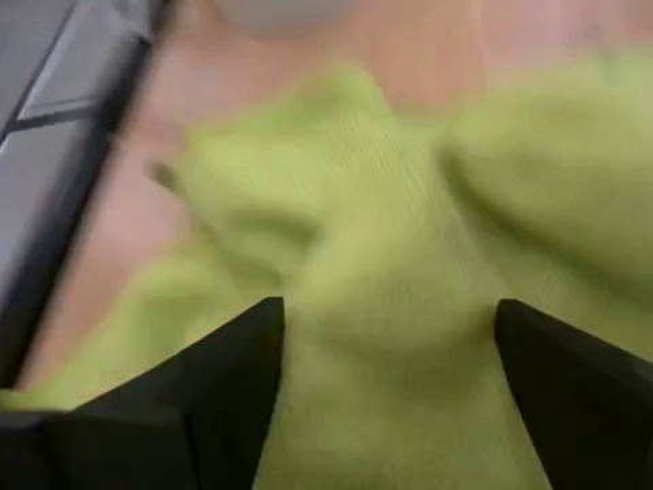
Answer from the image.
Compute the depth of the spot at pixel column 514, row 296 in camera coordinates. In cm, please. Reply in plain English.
The camera is separated from the spot at pixel column 514, row 296 by 11.4 centimetres.
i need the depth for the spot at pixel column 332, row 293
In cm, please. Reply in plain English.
The camera is separated from the spot at pixel column 332, row 293 by 11.4 centimetres.
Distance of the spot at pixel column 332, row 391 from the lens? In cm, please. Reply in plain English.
The spot at pixel column 332, row 391 is at a depth of 10.9 centimetres.
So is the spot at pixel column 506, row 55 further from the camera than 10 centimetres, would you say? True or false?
true
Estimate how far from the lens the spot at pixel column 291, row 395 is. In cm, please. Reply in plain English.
The distance between the lens and the spot at pixel column 291, row 395 is 10.9 centimetres.
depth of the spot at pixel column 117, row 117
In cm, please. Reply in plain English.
The distance from the camera to the spot at pixel column 117, row 117 is 24.3 centimetres.
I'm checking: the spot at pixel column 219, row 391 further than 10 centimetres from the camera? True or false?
false
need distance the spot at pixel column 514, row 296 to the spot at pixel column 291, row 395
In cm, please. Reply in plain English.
The actual distance between the spot at pixel column 514, row 296 and the spot at pixel column 291, row 395 is close to 6.3 centimetres.
